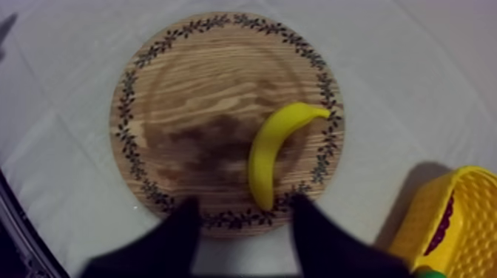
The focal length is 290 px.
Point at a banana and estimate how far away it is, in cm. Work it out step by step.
Pixel: (293, 116)
Endpoints: (251, 192), (305, 104)
Apparent size = √((305 − 251)² + (192 − 104)²) = 103 px
Real size ≈ 12.2 cm
Distance = focal length × real size / apparent size = 290 × 12.2 / 103 = 34.3 cm
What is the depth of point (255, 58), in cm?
37.5
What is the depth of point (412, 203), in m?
0.35
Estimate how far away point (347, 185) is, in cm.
35.8
